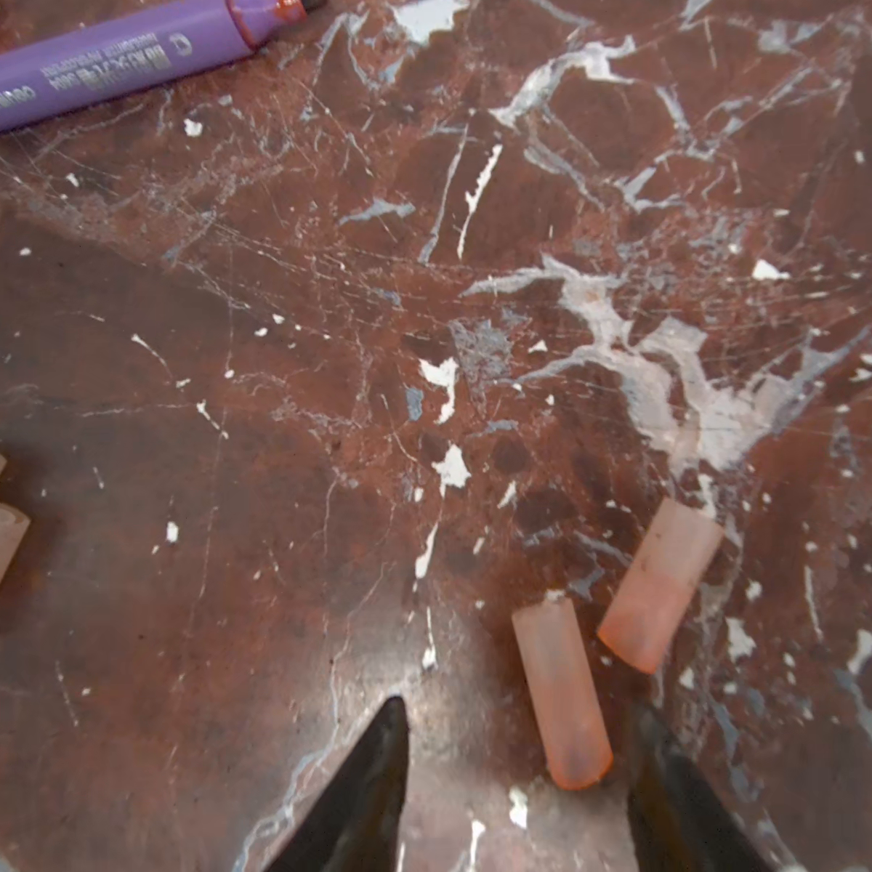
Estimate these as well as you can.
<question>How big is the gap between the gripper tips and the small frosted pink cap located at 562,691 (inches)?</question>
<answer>1.0</answer>
